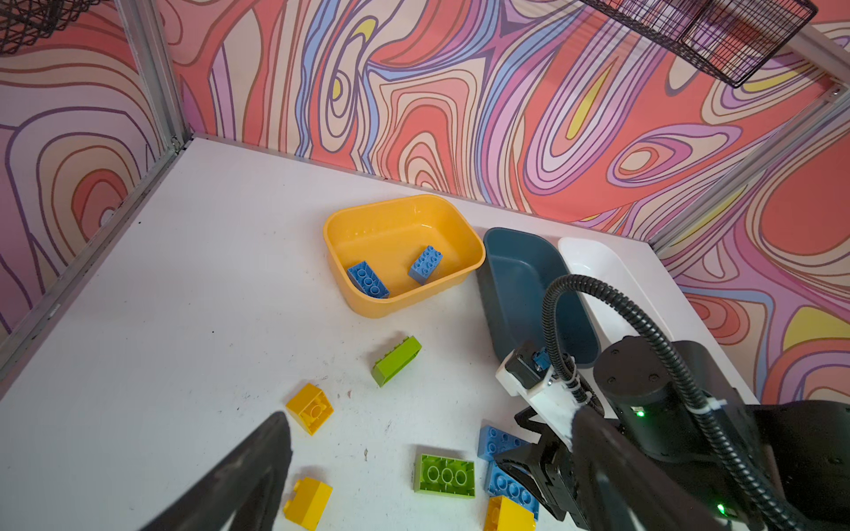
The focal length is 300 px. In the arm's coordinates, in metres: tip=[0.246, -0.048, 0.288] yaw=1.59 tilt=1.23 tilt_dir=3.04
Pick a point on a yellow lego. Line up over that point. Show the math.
Yellow lego: pixel (305, 507)
Spot straight below the gripper: (330, 517)
Offset right in the picture ≈ -0.025 m
Offset up in the picture ≈ 0.004 m
Picture right, in the arm's axes = (cos(yaw), sin(yaw)) = (cos(1.59), sin(1.59)) = (-0.019, 1.000)
Picture up, in the arm's axes = (-sin(yaw), cos(yaw)) = (-1.000, -0.019)
Move = offset right × picture right + offset up × picture up = -0.025 × (-0.019, 1.000) + 0.004 × (-1.000, -0.019) = (-0.004, -0.025) m
New position = tip + move = (0.246, -0.048) + (-0.004, -0.025) = (0.242, -0.073) m
Distance to move = √((-0.004)² + (-0.025)²) = 0.025 m
Lined up before moving (within 0.02 m)? 0.025 ≥ 0.02, so no
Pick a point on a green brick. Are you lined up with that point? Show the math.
Green brick: pixel (444, 476)
Spot straight below the gripper: (330, 517)
Offset right in the picture ≈ 0.115 m
Offset up in the picture ≈ 0.034 m
Picture right, in the arm's axes = (cos(yaw), sin(yaw)) = (cos(1.59), sin(1.59)) = (-0.019, 1.000)
Picture up, in the arm's axes = (-sin(yaw), cos(yaw)) = (-1.000, -0.019)
Move = offset right × picture right + offset up × picture up = 0.115 × (-0.019, 1.000) + 0.034 × (-1.000, -0.019) = (-0.036, 0.114) m
New position = tip + move = (0.246, -0.048) + (-0.036, 0.114) = (0.210, 0.066) m
Distance to move = √((-0.036)² + 0.114²) = 0.120 m
Lined up (within 0.02 m)? 0.120 ≥ 0.02, so no
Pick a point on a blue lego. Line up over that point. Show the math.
Blue lego: pixel (429, 259)
Spot straight below the gripper: (330, 517)
Offset right in the picture ≈ 0.095 m
Offset up in the picture ≈ 0.318 m
Picture right, in the arm's axes = (cos(yaw), sin(yaw)) = (cos(1.59), sin(1.59)) = (-0.019, 1.000)
Picture up, in the arm's axes = (-sin(yaw), cos(yaw)) = (-1.000, -0.019)
Move = offset right × picture right + offset up × picture up = 0.095 × (-0.019, 1.000) + 0.318 × (-1.000, -0.019) = (-0.320, 0.089) m
New position = tip + move = (0.246, -0.048) + (-0.320, 0.089) = (-0.074, 0.041) m
Distance to move = √((-0.320)² + 0.089²) = 0.332 m
Lined up before moving (within 0.02 m)? 0.332 ≥ 0.02, so no
